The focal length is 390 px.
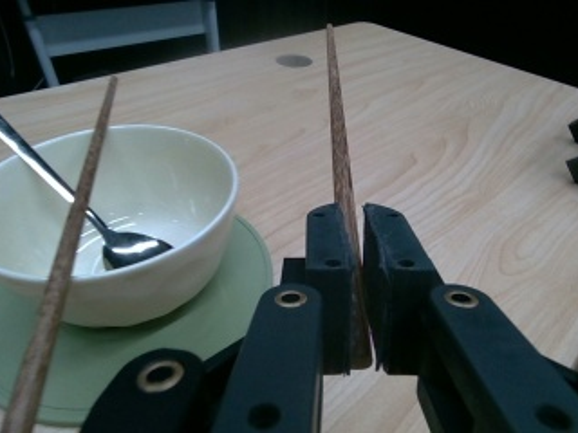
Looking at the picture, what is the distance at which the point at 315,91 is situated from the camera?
45.9 cm

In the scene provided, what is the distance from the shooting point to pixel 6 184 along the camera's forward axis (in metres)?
0.202

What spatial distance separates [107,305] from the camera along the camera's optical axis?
16.5cm

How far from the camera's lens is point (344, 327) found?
0.079 meters

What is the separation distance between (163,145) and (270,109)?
20.2 cm

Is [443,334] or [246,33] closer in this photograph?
[443,334]

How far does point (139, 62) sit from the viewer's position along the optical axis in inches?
74.53

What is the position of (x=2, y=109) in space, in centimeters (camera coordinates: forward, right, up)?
(39.8, -27.9, 10.5)

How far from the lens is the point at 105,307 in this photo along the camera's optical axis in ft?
0.545

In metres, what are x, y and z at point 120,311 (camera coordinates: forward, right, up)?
(0.173, -0.073, -0.041)

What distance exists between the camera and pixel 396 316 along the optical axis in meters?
0.077

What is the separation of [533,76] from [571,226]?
343mm

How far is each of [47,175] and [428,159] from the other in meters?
0.291

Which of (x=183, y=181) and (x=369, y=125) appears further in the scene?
(x=369, y=125)

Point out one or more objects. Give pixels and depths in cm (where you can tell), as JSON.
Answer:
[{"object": "metal spoon", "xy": [29, 154], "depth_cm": 21.0}, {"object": "green coaster", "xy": [237, 305], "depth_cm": 22.0}, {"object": "cream bowl", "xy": [181, 181], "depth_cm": 24.2}, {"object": "brown chopstick", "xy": [338, 136]}]

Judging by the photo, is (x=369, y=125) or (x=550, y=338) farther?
(x=369, y=125)

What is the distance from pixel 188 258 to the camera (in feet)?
0.551

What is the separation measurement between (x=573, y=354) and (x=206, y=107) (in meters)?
0.375
